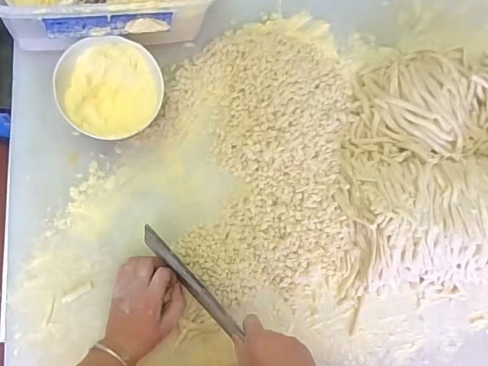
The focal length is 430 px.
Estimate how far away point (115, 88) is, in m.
0.569
